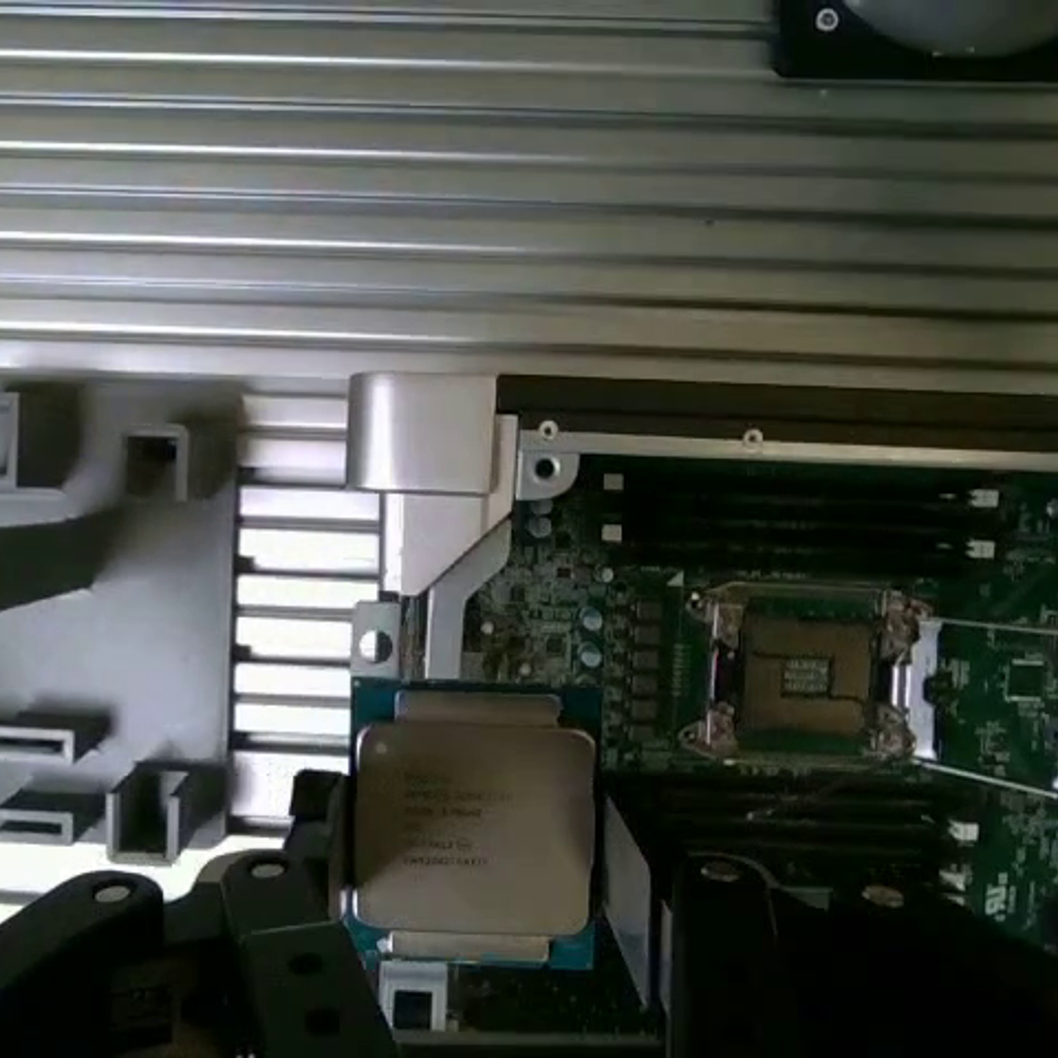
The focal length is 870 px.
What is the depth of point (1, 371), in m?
0.385
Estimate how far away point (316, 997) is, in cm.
7.7
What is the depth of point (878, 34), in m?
0.361
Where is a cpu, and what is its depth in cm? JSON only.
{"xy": [472, 829], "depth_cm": 14.0}
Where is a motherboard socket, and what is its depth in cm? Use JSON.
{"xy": [807, 671], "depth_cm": 35.9}
